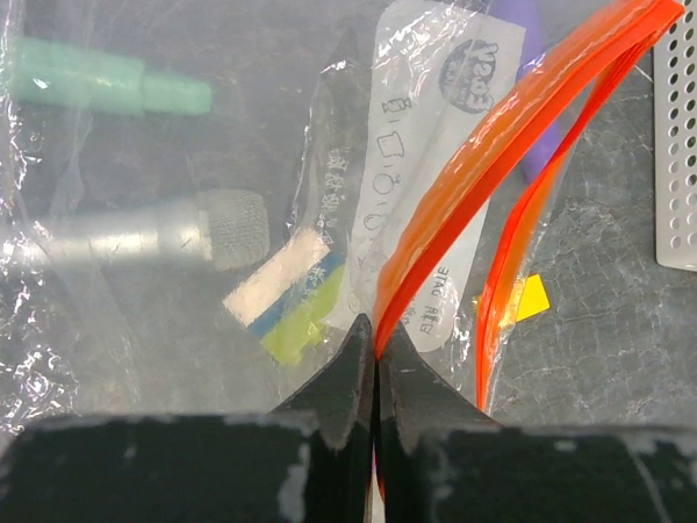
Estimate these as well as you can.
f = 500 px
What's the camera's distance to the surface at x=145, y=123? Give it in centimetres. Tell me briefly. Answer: Its depth is about 30.5 cm.
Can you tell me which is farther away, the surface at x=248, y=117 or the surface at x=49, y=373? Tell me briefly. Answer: the surface at x=248, y=117
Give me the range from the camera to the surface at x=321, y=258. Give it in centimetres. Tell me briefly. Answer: It's roughly 29.6 cm from the lens.
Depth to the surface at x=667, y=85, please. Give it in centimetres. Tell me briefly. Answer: The camera is 38.7 cm from the surface at x=667, y=85.
